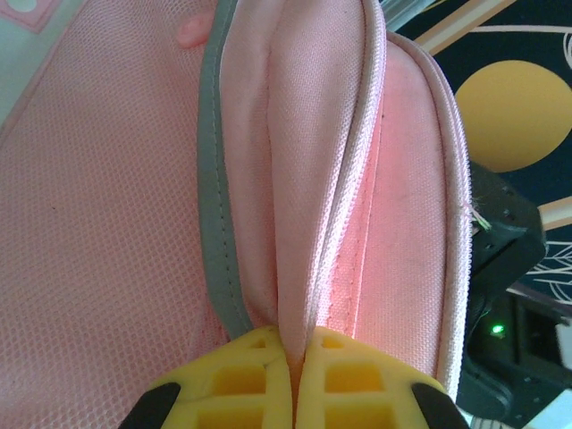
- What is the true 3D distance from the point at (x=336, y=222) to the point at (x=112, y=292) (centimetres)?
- Around 7.9 cm, point to point.
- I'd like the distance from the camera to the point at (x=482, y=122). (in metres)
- It's 0.599 m away.
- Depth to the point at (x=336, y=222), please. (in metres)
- Roughly 0.087 m.
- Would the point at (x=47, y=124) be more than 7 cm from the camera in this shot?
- yes
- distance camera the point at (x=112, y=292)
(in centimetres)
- 11.6 cm.
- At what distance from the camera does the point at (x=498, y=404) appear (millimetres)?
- About 218 mm from the camera.
